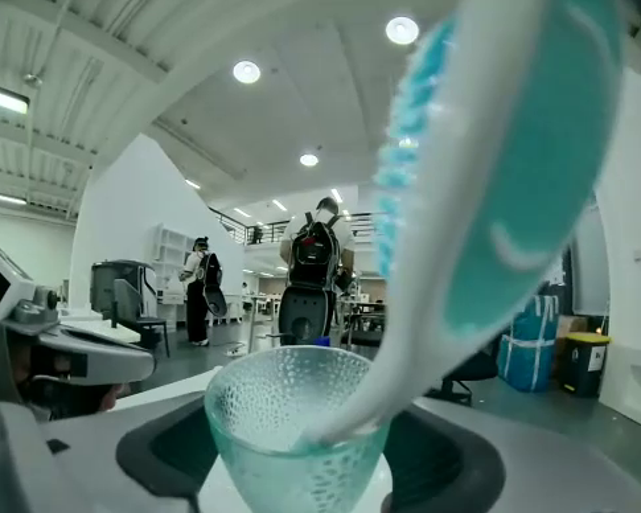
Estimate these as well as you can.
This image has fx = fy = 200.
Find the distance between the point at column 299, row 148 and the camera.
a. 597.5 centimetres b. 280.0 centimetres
a.
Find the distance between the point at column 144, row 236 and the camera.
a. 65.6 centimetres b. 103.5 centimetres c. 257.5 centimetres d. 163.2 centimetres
c.
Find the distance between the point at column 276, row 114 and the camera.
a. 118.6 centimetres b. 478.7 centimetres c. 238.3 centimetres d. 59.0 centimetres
b.
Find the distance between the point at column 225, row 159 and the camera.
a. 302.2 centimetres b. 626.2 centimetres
b.
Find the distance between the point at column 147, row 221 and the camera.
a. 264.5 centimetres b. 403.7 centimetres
a.
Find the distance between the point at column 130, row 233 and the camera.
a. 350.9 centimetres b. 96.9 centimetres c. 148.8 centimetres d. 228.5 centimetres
d.
